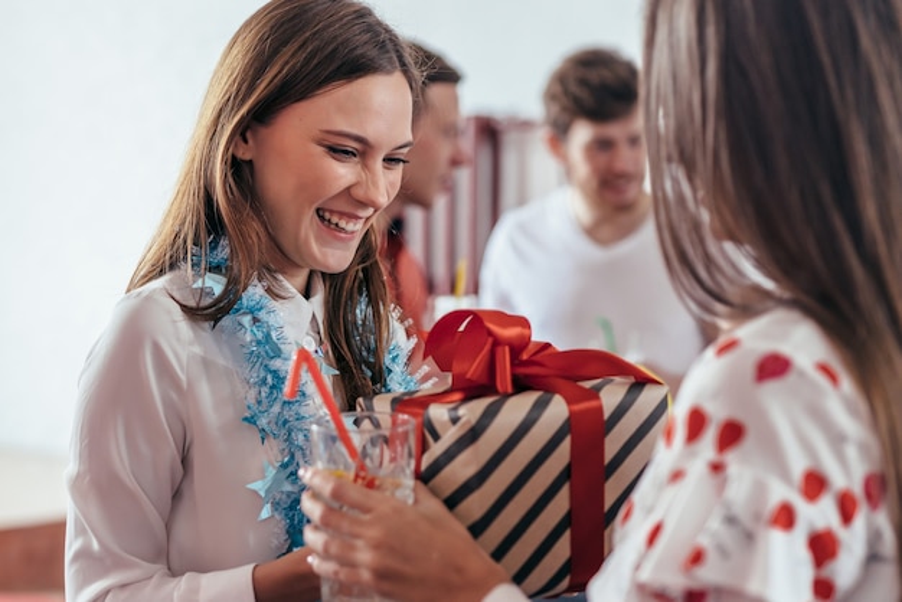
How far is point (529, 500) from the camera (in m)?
0.99
